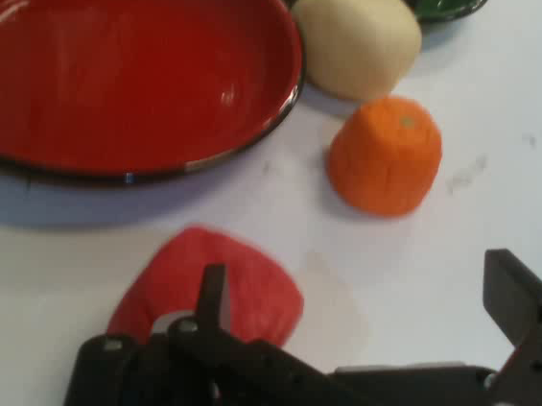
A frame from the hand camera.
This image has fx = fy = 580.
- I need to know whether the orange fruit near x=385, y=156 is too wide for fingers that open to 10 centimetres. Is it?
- no
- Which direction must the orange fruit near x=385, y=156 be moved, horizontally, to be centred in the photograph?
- left
